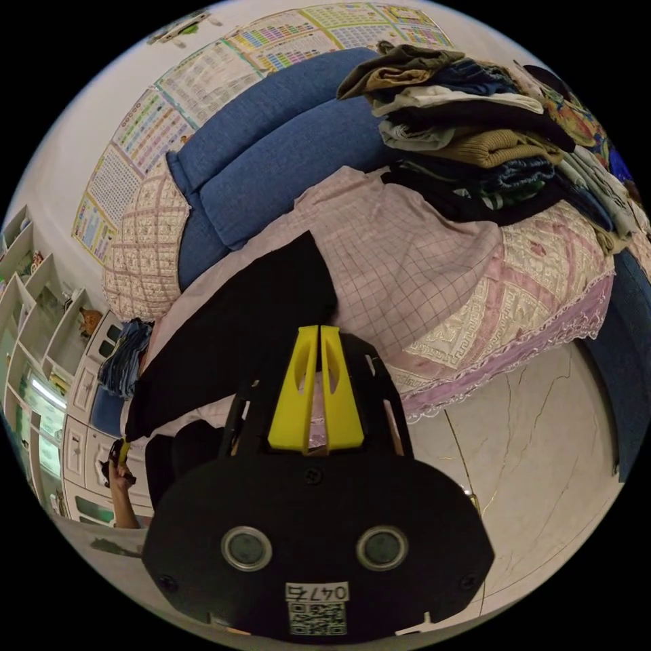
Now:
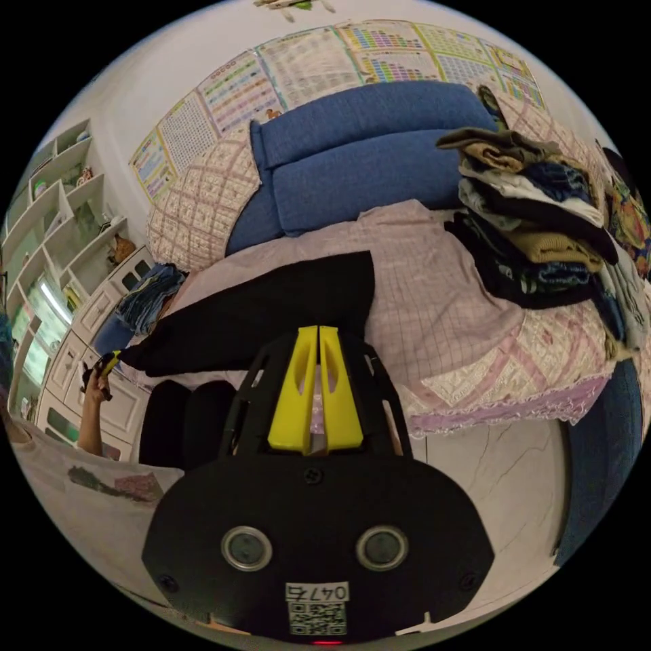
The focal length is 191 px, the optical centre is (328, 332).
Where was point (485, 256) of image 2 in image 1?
[432, 187]
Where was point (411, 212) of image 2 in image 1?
[344, 179]
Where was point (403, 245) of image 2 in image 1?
[343, 213]
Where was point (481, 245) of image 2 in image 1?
[426, 181]
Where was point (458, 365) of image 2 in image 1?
[445, 315]
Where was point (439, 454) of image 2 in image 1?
[464, 419]
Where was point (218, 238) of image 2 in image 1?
[167, 277]
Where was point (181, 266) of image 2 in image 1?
[145, 318]
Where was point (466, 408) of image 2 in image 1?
[474, 364]
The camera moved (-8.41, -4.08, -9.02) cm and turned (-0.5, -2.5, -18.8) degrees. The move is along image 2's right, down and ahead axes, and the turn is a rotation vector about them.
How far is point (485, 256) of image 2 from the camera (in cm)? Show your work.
Same point in image 1: (432, 187)
Lens distortion: too large to triangulate
Depth ~ 44.8 cm
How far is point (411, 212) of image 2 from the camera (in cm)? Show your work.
Same point in image 1: (344, 179)
Lens distortion: too large to triangulate
Depth ~ 75.8 cm
